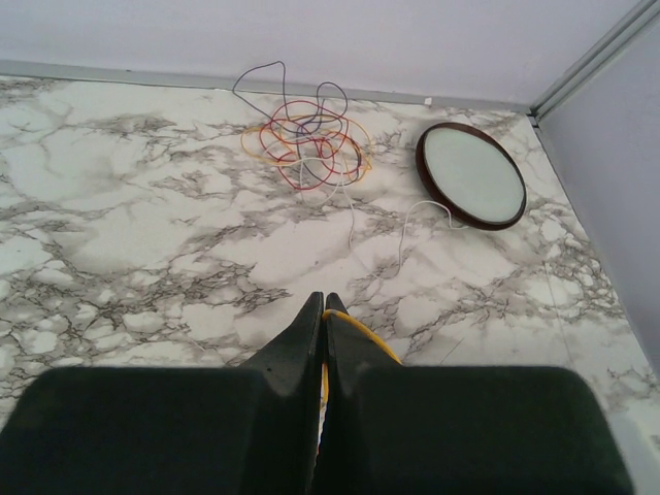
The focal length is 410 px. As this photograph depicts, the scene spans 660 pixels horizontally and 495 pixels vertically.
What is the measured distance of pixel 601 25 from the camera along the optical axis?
27.24 inches

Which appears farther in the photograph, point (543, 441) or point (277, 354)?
point (277, 354)

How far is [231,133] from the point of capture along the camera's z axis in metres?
0.558

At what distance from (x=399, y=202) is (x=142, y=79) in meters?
0.400

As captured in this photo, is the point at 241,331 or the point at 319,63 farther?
the point at 319,63

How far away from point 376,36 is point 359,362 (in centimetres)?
63.4

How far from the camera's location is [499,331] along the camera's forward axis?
1.853 feet

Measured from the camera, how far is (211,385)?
33mm

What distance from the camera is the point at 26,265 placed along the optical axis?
0.410 meters

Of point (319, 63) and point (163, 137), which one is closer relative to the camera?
point (163, 137)

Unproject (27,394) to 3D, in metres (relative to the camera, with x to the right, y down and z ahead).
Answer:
(-0.025, 0.012, 0.033)

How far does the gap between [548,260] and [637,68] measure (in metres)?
0.375

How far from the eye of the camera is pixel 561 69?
0.774 meters

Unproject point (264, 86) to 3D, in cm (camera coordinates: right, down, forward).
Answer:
(-10.0, -25.0, 61.8)

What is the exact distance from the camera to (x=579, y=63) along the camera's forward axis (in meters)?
0.761

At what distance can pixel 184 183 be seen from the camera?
505 millimetres

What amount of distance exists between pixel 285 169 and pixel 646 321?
67.5cm

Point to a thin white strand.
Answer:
[426,203]
